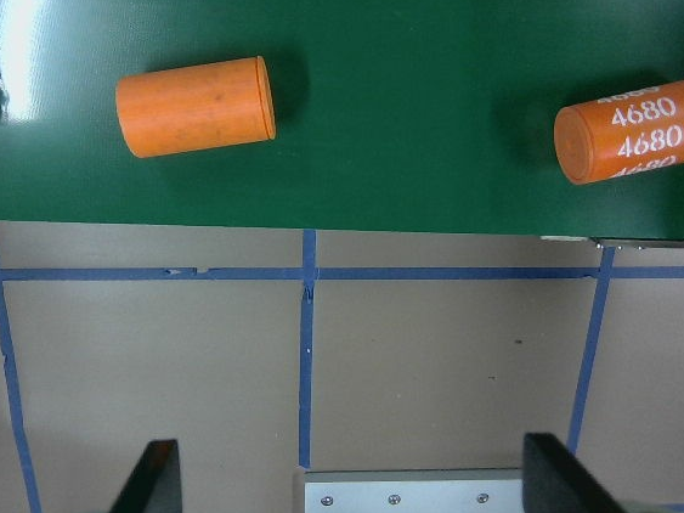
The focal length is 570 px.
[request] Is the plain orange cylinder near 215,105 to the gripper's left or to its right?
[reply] left
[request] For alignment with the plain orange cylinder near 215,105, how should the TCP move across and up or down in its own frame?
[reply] left 6.0 cm / up 11.6 cm
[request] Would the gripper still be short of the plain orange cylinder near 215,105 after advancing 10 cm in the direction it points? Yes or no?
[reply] yes
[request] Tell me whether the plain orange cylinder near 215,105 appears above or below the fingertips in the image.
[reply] above
